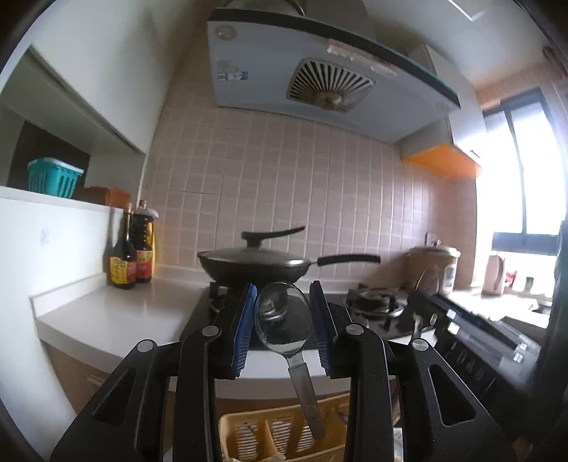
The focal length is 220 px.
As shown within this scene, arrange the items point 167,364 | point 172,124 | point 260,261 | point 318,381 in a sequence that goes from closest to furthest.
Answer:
point 167,364
point 318,381
point 260,261
point 172,124

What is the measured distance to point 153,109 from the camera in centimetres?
68.6

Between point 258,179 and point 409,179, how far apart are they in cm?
81.0

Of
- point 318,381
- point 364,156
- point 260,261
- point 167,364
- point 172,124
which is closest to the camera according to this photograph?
point 167,364

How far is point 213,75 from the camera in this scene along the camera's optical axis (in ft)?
1.95

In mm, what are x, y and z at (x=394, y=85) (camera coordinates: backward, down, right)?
(-570, -537, 395)

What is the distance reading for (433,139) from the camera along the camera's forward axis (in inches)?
29.79

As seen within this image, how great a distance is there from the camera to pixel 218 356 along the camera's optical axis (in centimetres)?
6.6

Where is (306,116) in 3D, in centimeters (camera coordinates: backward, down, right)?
(-88.4, -54.1, 10.5)

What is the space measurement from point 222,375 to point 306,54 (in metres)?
0.78

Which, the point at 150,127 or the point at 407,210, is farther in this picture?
the point at 407,210

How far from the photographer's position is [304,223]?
911 millimetres

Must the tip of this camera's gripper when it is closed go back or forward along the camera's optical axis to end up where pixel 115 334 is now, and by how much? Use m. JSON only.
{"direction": "forward", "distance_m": 0.163}

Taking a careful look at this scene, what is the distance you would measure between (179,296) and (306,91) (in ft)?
2.82

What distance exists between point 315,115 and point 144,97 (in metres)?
0.74

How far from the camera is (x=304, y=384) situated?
0.11 metres

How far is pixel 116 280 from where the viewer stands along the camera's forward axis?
0.52 m

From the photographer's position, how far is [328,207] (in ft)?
3.06

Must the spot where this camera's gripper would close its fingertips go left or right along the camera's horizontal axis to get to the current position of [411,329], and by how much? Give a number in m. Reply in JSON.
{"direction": "right", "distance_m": 0.351}

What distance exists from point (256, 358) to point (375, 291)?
0.53 metres

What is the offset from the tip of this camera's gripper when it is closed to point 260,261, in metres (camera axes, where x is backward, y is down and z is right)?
(-0.341, 0.020, -0.050)

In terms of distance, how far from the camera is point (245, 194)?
0.86 m

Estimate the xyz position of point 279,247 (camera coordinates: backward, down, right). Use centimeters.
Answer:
(-89.3, 4.8, -1.7)

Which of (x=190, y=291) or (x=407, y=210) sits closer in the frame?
(x=190, y=291)

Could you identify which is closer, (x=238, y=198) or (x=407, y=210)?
(x=238, y=198)

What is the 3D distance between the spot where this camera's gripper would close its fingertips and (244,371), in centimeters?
25.3

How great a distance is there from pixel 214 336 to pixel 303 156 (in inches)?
36.31
